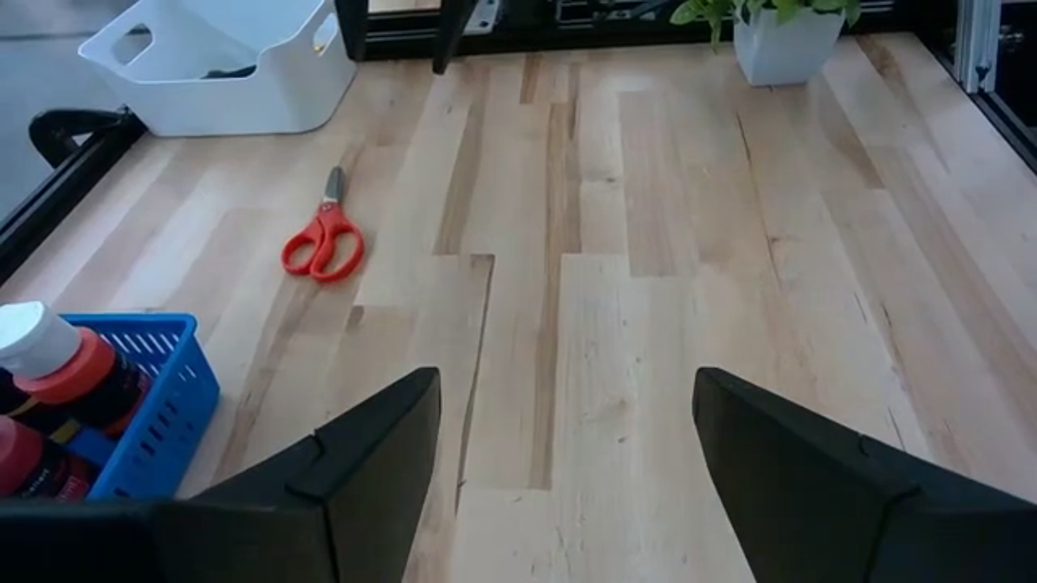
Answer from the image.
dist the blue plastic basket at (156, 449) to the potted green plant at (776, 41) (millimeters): 486
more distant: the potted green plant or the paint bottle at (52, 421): potted green plant
